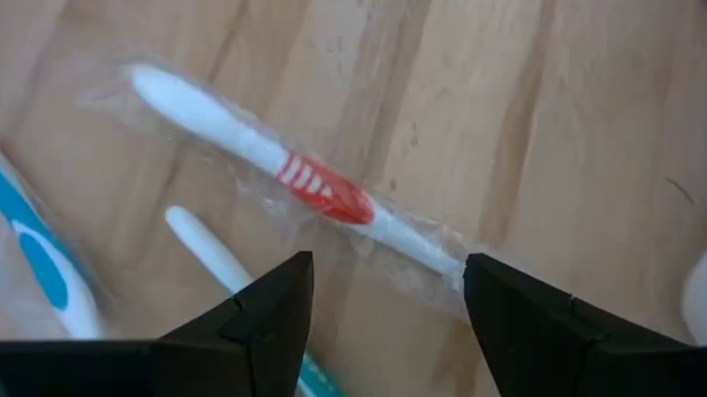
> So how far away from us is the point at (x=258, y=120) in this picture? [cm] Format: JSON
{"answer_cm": 12.0}
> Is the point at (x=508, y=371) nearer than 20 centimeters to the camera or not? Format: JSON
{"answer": true}
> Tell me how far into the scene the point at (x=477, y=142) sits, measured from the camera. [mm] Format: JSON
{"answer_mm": 119}
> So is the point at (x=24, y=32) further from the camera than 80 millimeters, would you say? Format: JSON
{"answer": true}
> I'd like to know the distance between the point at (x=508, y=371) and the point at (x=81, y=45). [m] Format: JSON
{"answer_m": 0.161}
